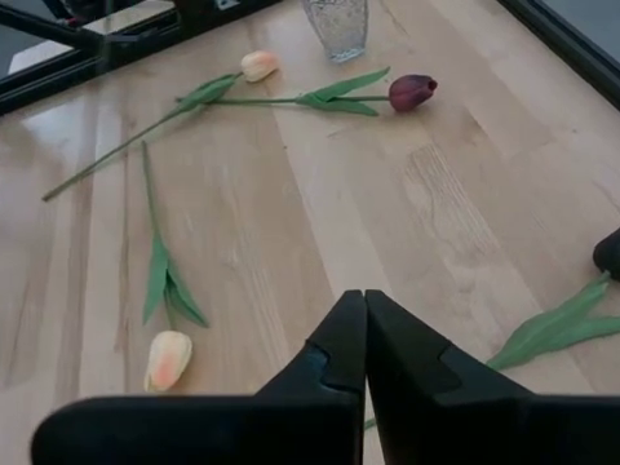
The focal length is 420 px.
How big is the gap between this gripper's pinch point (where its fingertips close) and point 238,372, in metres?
0.252

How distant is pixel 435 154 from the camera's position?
39.6 cm

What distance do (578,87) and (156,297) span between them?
17.35 inches

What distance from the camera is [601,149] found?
0.350 m

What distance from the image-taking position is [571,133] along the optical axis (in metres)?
0.367

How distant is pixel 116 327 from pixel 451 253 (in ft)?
1.002

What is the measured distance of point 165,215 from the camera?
0.449 meters

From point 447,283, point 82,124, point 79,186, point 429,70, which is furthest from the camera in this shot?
point 82,124

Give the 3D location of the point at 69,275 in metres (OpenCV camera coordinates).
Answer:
(-0.250, 0.045, 0.439)

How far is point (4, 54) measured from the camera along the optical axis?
285.9cm

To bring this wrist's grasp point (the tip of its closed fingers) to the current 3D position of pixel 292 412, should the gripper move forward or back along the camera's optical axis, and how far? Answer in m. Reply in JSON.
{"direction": "back", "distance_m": 0.074}

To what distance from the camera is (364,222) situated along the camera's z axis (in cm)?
37.6

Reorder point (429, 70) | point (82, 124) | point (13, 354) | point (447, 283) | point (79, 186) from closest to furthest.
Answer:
1. point (447, 283)
2. point (13, 354)
3. point (429, 70)
4. point (79, 186)
5. point (82, 124)

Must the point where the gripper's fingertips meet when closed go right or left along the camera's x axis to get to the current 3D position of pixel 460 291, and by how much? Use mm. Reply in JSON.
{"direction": "right", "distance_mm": 102}

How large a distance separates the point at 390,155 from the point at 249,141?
165mm

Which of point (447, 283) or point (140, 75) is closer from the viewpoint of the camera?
point (447, 283)

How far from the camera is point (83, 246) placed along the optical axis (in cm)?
45.7

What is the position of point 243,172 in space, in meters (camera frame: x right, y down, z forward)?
(-0.071, -0.065, 0.453)

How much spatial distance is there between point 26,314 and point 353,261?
336mm

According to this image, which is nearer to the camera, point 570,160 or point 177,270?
point 570,160

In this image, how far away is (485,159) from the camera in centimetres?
37.7

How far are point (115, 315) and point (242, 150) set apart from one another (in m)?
0.215

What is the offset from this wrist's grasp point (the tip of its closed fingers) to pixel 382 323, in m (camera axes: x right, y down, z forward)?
(0.000, -0.001, -0.025)

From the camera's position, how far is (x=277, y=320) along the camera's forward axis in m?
0.347

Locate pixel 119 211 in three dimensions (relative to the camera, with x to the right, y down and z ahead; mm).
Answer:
(-213, -24, 473)

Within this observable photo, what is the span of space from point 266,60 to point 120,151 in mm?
216

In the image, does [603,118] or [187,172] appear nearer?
[603,118]
